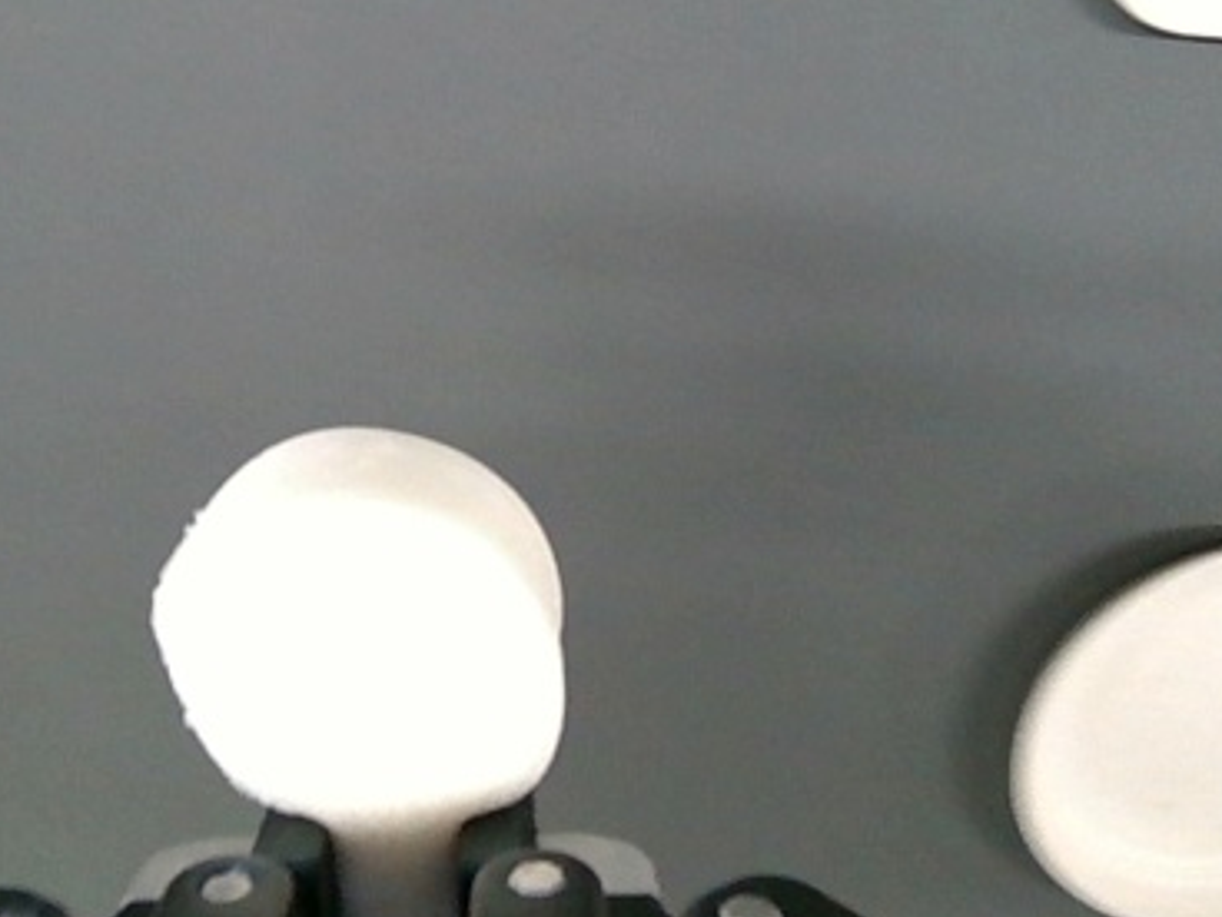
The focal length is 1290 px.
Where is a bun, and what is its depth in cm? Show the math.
Location: (363, 626)
Edge pixels: (250, 798), (564, 638)
Size in pixels = √((564 − 250)² + (798 − 638)²) = 352 px
True size ≈ 3.7 cm
Depth = focal length × true size / size in pixels = 1290 × 3.7 / 352 = 13.6 cm
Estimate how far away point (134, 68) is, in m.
0.465
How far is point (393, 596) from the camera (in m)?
0.133
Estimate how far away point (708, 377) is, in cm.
50.3
